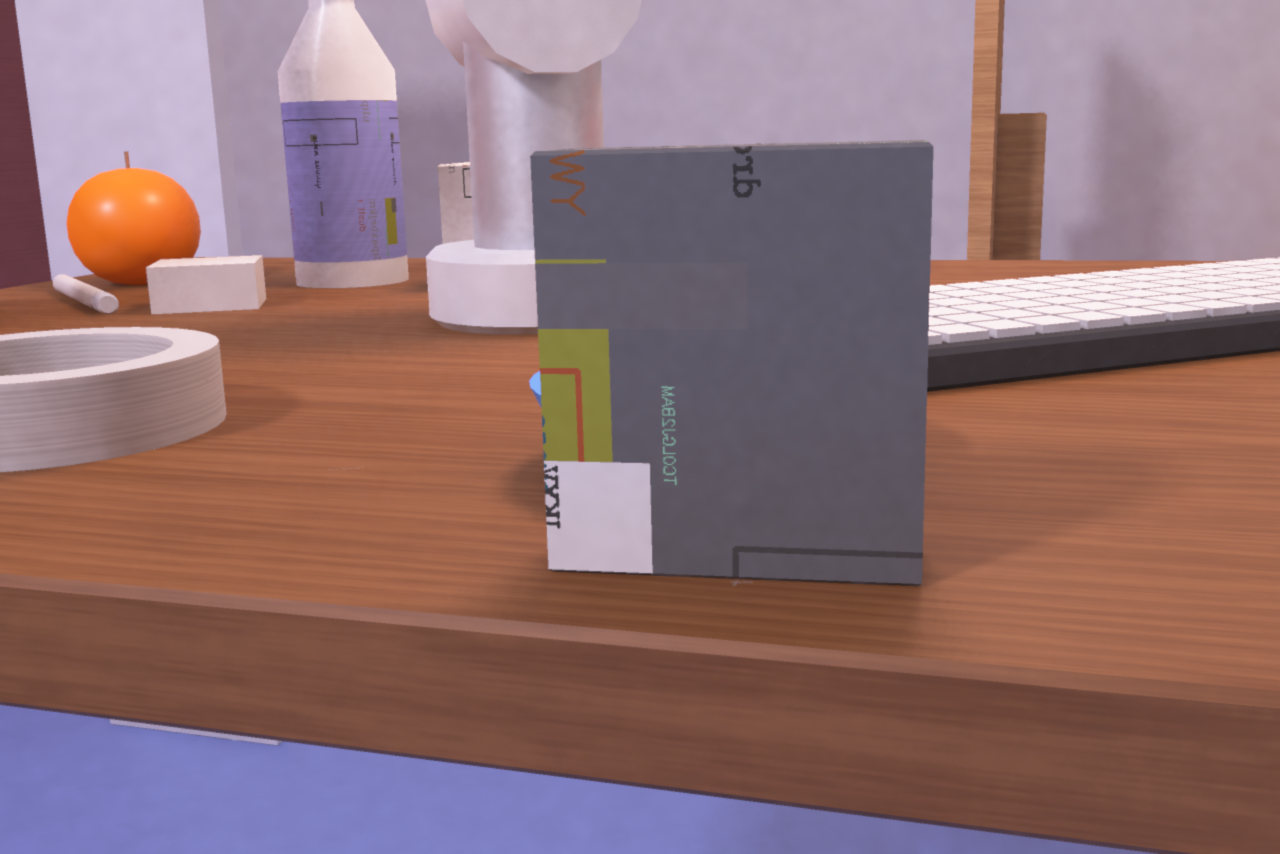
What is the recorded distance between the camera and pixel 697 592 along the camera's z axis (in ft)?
0.79

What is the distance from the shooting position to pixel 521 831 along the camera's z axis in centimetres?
186.0

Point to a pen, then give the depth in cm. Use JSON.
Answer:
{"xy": [86, 294], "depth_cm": 67.1}

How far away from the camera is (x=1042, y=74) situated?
2.72 metres

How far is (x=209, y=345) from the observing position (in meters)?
0.39

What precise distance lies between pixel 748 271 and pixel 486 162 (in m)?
0.35

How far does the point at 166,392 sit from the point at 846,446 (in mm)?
218

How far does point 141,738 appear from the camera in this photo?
2.18 meters

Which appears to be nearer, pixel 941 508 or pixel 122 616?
pixel 122 616

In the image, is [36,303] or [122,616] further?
[36,303]

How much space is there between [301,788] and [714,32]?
1.89 meters

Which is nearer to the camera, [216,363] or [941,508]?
[941,508]

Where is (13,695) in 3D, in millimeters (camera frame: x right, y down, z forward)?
(-131, 56, 265)

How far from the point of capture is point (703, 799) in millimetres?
1935

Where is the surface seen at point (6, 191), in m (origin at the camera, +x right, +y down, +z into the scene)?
(-1.724, -0.641, 3.442)

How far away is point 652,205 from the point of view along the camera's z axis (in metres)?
0.23

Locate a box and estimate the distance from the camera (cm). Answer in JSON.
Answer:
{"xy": [735, 359], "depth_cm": 23.5}

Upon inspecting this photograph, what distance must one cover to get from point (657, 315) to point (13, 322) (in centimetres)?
50.8

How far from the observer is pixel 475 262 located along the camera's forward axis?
547mm
